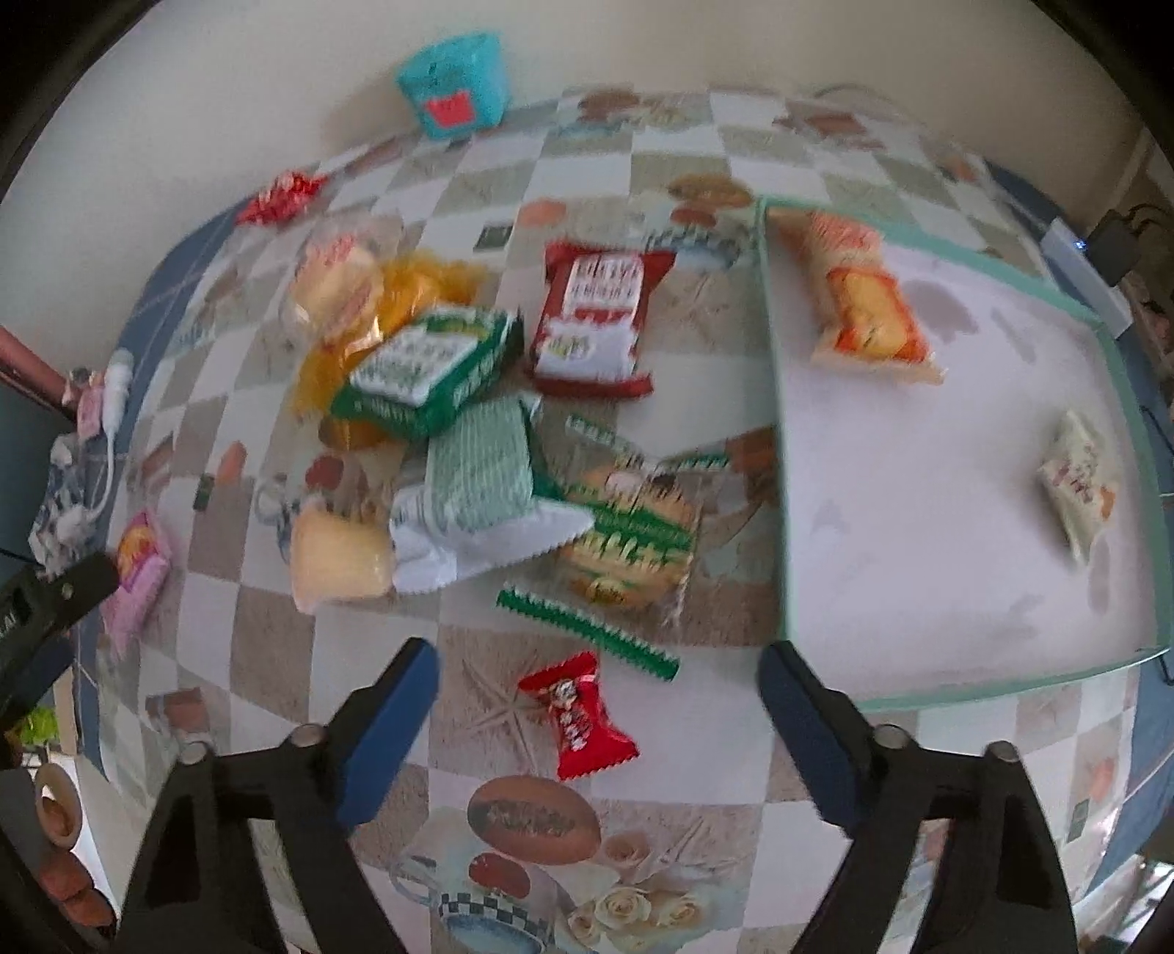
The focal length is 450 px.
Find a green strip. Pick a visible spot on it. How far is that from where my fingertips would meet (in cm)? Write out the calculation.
Where the fingertips would meet: at (598, 641), depth ≈ 12.9 cm
Green strip: at (588, 624), depth ≈ 15.0 cm
Forward = object depth − fingertip depth = 15.0 − 12.9 = 2.1 cm
Right of the fingertips ≈ -0.3 cm
Down from the fingertips ≈ 0.0 cm
Straight-line distance = √(forward² + right² + down²) = √(2.1² + (-0.3)² + 0.0²) = 2.1 cm
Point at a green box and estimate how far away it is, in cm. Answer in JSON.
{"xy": [434, 368], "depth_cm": 15.1}
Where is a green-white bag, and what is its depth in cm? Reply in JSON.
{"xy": [485, 500], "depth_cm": 13.9}
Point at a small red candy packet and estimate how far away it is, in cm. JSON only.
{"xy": [580, 716], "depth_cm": 14.1}
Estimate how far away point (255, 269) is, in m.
0.269
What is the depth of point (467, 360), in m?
0.158
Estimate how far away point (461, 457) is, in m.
0.152
